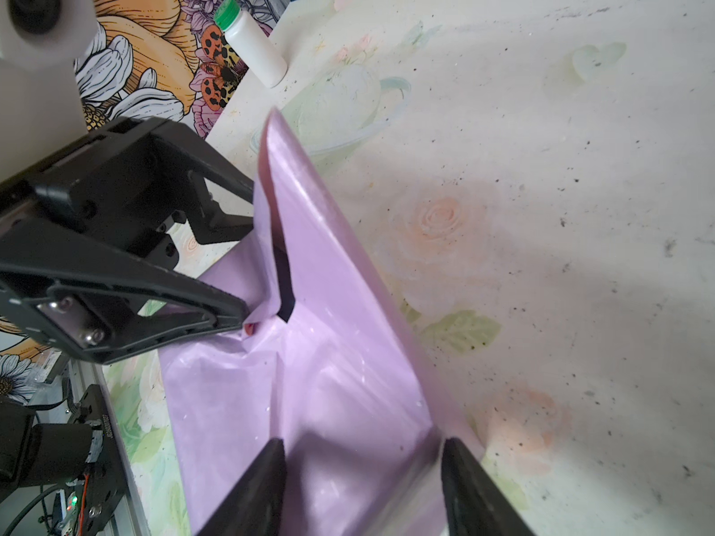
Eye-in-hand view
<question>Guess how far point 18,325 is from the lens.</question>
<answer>Looks like 12.4 cm.</answer>
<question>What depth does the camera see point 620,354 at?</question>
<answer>Somewhere near 15.8 cm.</answer>
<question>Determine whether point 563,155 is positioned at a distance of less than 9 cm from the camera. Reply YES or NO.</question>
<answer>NO</answer>
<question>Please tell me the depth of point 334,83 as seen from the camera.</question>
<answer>Estimated at 42.4 cm.</answer>
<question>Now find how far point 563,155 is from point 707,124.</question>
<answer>approx 7.1 cm</answer>
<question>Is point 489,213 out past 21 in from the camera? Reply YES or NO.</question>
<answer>NO</answer>
